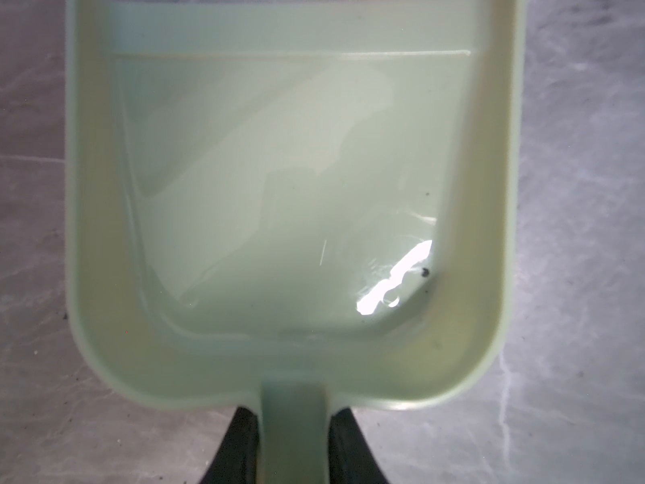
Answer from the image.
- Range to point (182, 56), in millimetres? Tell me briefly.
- The distance from the camera to point (182, 56) is 85 mm.
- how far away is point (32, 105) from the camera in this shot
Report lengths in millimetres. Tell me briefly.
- Looking through the camera, point (32, 105) is about 93 mm away.
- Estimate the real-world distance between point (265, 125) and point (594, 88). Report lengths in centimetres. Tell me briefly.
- distance from point (265, 125) to point (594, 88) is roughly 10.3 cm
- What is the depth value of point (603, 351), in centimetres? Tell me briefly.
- Point (603, 351) is at a depth of 10.6 cm.
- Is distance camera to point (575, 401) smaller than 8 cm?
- No.
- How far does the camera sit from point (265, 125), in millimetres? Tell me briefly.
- The depth of point (265, 125) is 87 mm.
